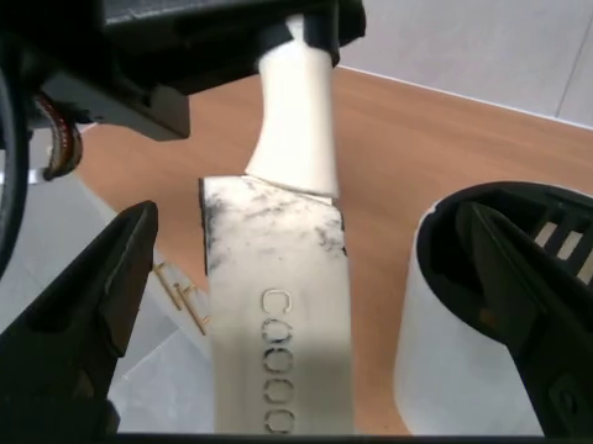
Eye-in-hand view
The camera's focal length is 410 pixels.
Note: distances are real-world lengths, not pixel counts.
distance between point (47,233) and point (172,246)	517 mm
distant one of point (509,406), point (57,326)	point (509,406)
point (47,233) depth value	930 mm
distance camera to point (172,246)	605 mm
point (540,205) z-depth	292 mm
